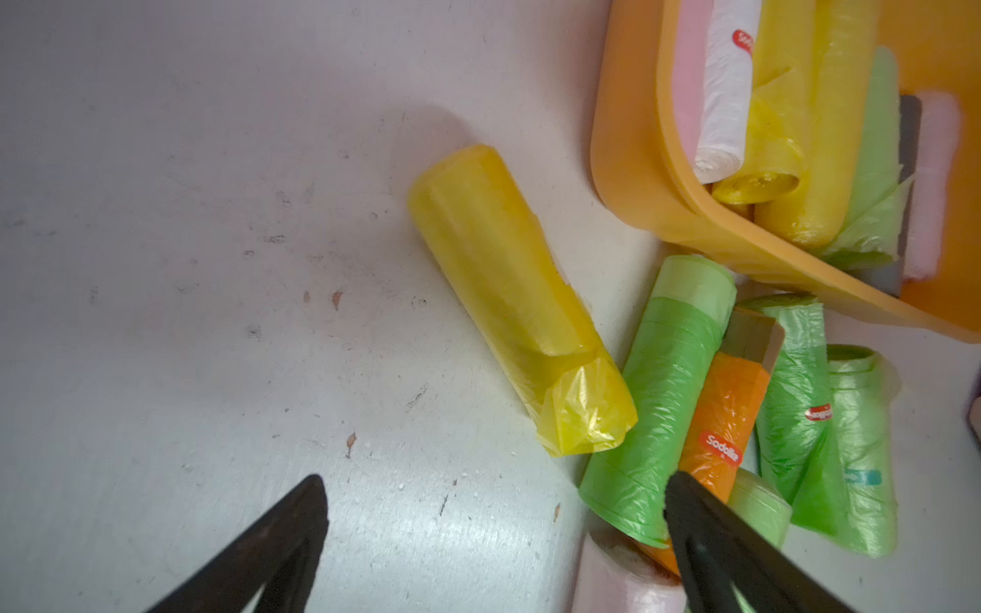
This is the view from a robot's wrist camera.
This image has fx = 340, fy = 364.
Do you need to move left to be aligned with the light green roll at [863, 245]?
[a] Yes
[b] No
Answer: [b] No
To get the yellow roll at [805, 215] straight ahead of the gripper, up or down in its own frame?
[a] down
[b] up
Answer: [b] up
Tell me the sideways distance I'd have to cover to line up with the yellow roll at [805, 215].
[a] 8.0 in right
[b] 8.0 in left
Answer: [a] 8.0 in right
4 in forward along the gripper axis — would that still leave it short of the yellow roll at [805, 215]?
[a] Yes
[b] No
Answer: [a] Yes
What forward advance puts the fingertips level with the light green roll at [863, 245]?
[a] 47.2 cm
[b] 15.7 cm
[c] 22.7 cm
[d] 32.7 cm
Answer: [b] 15.7 cm
